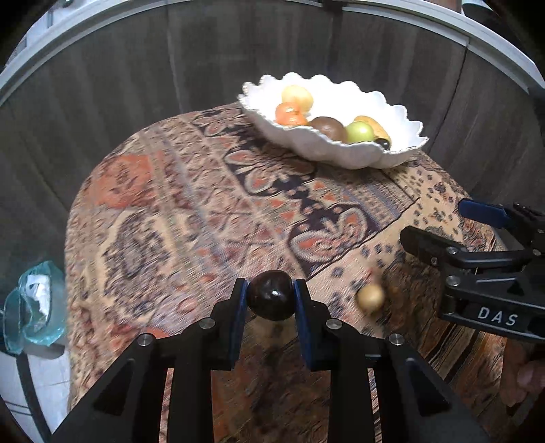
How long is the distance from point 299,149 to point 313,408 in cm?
24.4

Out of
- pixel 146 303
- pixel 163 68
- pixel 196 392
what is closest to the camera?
pixel 196 392

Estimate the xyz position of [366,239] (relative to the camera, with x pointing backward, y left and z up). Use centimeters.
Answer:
(-19.4, -9.7, -0.8)

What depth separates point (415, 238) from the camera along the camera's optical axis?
0.365 feet

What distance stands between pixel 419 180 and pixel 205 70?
48.6 centimetres

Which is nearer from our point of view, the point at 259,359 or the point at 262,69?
the point at 259,359

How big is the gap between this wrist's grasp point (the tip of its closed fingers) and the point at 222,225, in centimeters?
9.2

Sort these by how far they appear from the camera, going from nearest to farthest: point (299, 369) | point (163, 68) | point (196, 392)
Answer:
point (196, 392)
point (299, 369)
point (163, 68)

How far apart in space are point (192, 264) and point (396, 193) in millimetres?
253

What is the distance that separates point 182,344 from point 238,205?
0.548 feet

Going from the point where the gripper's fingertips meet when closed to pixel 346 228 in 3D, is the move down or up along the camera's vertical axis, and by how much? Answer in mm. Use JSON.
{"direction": "up", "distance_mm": 39}

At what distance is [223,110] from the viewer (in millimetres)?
354

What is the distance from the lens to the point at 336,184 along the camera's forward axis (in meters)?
0.24

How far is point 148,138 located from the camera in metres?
0.30

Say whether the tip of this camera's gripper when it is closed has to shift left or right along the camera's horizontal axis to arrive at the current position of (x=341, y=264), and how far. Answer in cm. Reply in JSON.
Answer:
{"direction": "right", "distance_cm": 6.4}

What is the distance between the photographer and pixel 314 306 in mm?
92

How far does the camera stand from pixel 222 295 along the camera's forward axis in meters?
0.16

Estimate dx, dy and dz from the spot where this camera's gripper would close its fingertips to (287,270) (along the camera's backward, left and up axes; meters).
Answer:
(-0.043, -0.015, 0.002)

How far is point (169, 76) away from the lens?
322 mm

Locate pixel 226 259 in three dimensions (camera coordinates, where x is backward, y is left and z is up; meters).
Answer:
(-0.177, 0.038, -0.024)

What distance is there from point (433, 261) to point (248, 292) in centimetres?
11.1

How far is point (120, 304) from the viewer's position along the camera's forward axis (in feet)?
0.47

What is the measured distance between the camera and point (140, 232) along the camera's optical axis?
0.19 metres

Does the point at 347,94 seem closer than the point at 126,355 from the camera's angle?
No

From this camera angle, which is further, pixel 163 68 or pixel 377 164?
pixel 163 68

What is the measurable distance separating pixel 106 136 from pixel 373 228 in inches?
21.43

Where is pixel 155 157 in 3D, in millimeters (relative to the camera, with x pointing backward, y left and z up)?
(-264, 170, 111)
